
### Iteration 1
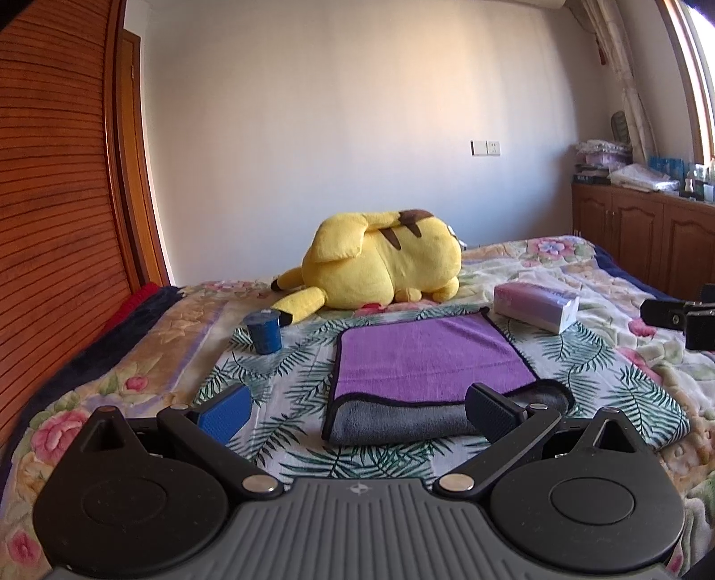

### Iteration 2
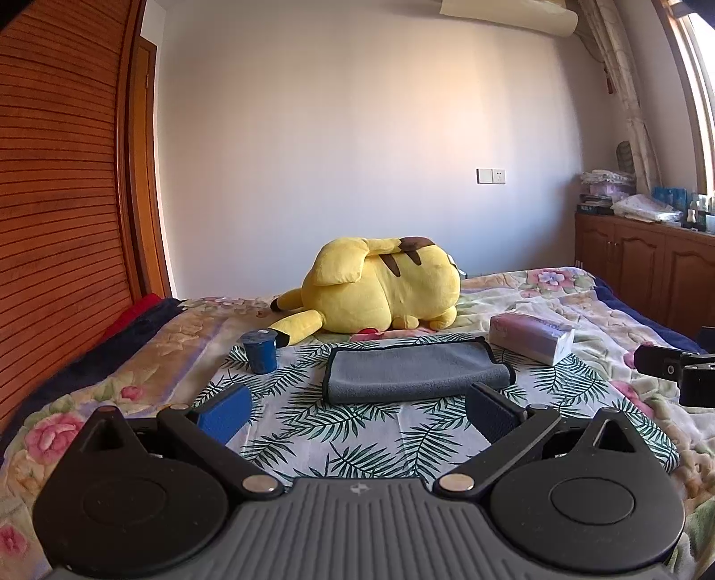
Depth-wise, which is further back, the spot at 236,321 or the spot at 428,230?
the spot at 428,230
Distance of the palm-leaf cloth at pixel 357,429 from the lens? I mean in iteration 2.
approx. 40.3 cm
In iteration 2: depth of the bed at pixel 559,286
approx. 93.6 cm
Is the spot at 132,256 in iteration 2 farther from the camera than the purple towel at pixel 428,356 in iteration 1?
yes
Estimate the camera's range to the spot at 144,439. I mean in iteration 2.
approx. 8.1 cm
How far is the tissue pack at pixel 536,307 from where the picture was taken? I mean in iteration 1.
approx. 52.3 cm
